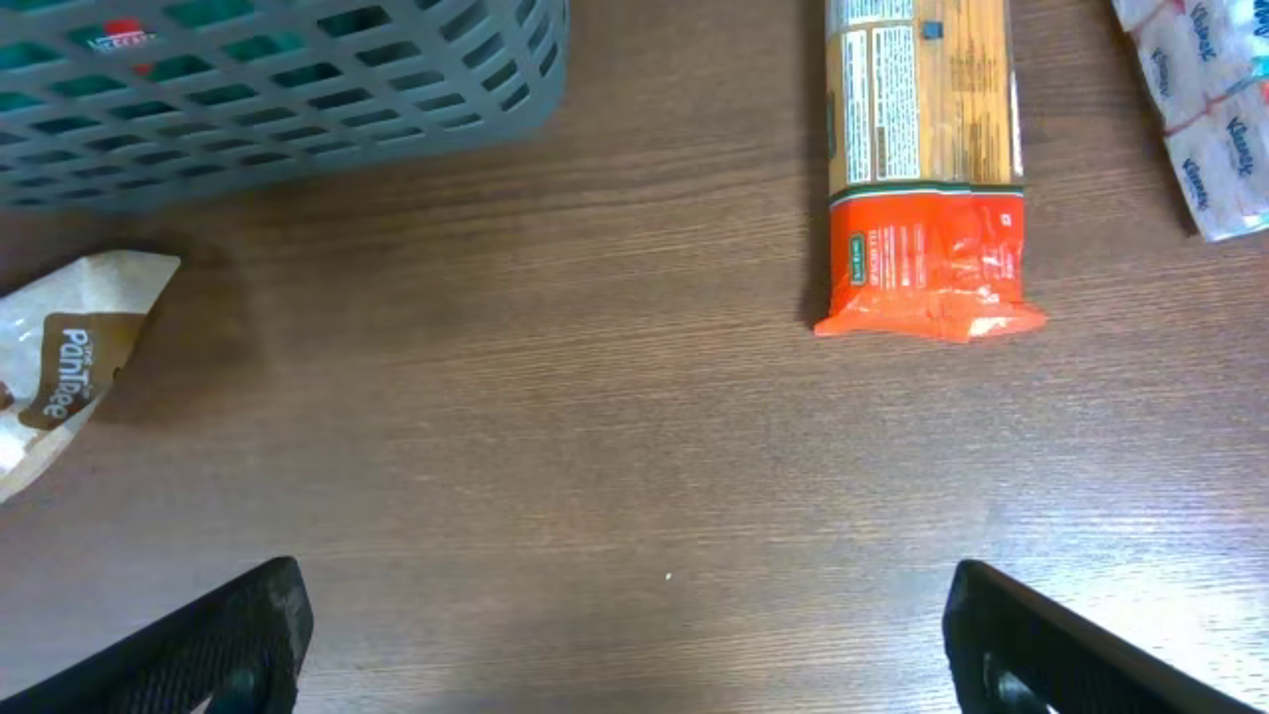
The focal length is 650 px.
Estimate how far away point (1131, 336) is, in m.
0.30
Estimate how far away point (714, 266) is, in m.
0.34
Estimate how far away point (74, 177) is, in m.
0.31
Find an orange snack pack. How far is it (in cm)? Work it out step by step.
Location: (922, 90)
Endpoints: (831, 171), (1020, 171)
Apparent size = 1020 - 831 = 189 px
Actual size: about 8.5 cm
Depth = focal length * actual size / apparent size = 650 * 8.5 / 189 = 29.2 cm
